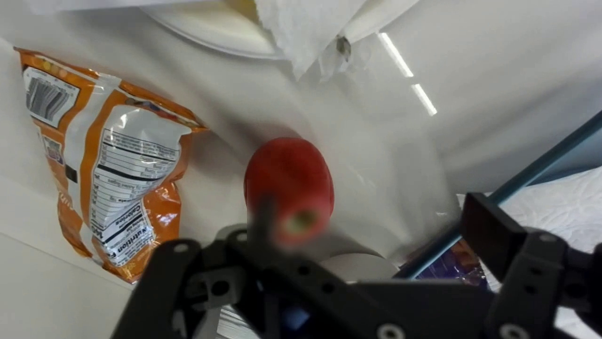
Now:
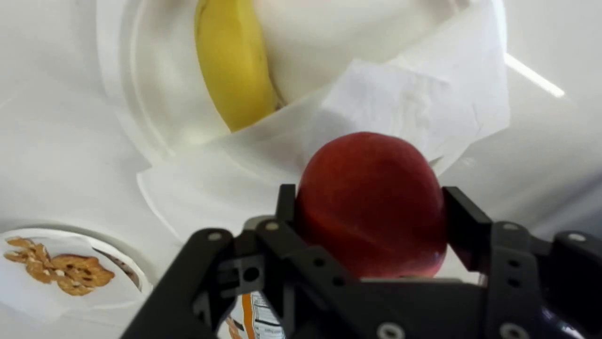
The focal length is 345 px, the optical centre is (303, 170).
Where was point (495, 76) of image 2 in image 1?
out of view
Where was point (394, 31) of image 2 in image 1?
out of view
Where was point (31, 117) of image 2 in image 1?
out of view
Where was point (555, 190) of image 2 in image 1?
[490, 108]
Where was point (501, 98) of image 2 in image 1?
out of view
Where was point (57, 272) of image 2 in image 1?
out of view
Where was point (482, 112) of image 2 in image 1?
out of view
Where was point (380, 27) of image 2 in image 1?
out of view
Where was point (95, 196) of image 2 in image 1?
out of view
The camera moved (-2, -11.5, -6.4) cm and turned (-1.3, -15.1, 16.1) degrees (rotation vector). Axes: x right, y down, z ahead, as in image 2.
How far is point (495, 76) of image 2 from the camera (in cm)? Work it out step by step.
Same point in image 1: out of view, so can't triangulate
Depth by eye ~ 18.1 cm
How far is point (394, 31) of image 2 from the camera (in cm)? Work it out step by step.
Same point in image 1: out of view, so can't triangulate
Depth by eye ~ 18.4 cm
